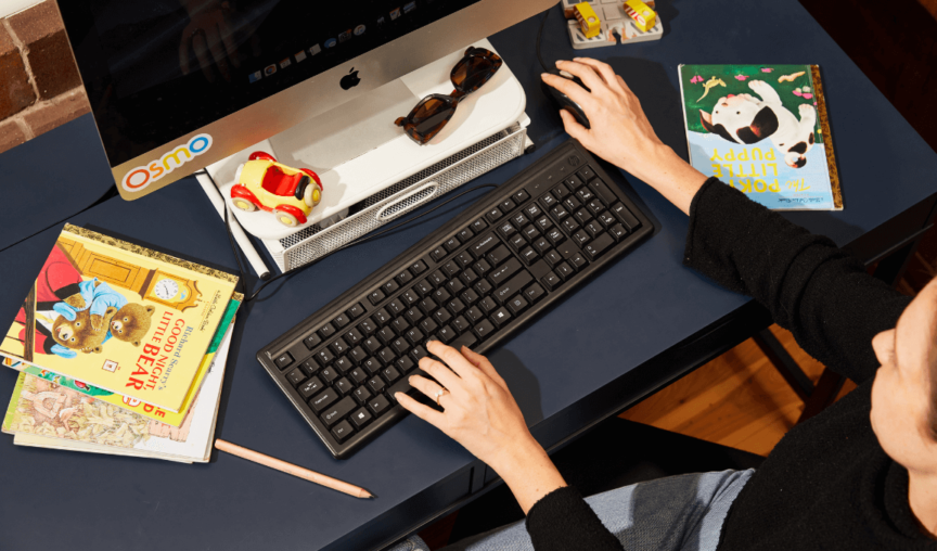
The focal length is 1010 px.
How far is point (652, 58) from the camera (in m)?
1.23
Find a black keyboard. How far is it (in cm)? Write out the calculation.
Pixel: (452, 293)
Opposite edges: (293, 404), (615, 186)
Apparent size = sqrt((615 - 293)^2 + (404 - 186)^2) = 389 px
Physical size ≈ 41.1 cm
Depth = focal length * physical size / apparent size = 1010 * 41.1 / 389 = 106.7 cm
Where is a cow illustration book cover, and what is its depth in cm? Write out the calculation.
Pixel: (761, 132)
Opposite edges: (681, 65), (842, 200)
Apparent size = sqrt((842 - 681)^2 + (200 - 65)^2) = 210 px
Physical size ≈ 24.1 cm
Depth = focal length * physical size / apparent size = 1010 * 24.1 / 210 = 115.9 cm
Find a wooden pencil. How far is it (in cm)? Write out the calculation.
Pixel: (293, 470)
Opposite edges: (215, 443), (372, 497)
Apparent size = sqrt((372 - 215)^2 + (497 - 443)^2) = 166 px
Physical size ≈ 16.5 cm
Depth = focal length * physical size / apparent size = 1010 * 16.5 / 166 = 100.4 cm
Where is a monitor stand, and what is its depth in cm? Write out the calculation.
Pixel: (375, 141)
Opposite edges: (229, 203), (518, 82)
Apparent size = sqrt((518 - 229)^2 + (203 - 82)^2) = 313 px
Physical size ≈ 34.0 cm
Depth = focal length * physical size / apparent size = 1010 * 34.0 / 313 = 109.7 cm
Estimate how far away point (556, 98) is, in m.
1.18
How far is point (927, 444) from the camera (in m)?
0.80
